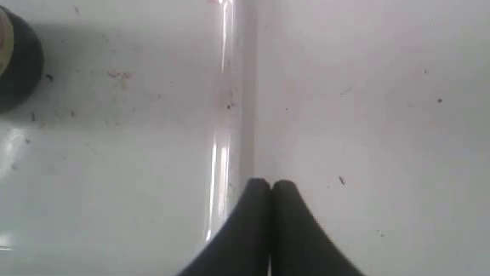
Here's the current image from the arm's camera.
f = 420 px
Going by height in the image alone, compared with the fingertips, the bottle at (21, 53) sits higher.
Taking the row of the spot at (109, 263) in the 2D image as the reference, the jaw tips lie above it.
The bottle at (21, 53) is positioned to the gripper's left.
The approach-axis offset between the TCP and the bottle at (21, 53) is 127 mm.
